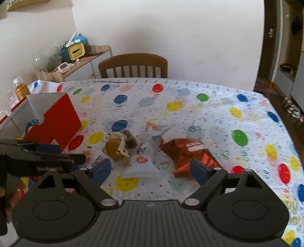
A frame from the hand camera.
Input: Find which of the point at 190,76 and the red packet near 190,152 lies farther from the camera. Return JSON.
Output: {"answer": "point at 190,76"}
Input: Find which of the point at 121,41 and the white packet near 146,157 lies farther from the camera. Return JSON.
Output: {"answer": "point at 121,41"}
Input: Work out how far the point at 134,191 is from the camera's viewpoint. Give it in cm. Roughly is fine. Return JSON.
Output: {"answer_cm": 22}
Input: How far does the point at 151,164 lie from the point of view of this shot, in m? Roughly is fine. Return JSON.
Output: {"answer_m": 0.22}
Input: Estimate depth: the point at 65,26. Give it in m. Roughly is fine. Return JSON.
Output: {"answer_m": 0.84}
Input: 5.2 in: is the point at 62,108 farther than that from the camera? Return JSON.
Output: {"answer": true}
